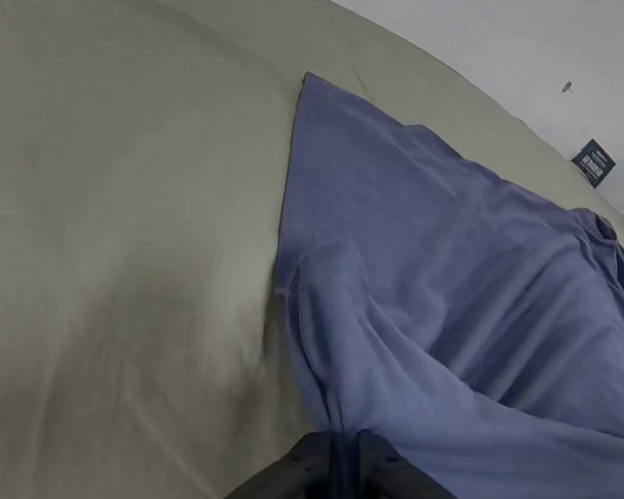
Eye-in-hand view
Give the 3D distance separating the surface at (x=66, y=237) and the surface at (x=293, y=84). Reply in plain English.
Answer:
Approximately 9.7 in.
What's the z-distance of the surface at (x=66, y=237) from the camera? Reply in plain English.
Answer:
Roughly 5.8 in.
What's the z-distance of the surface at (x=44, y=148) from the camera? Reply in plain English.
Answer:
Looks like 6.5 in.
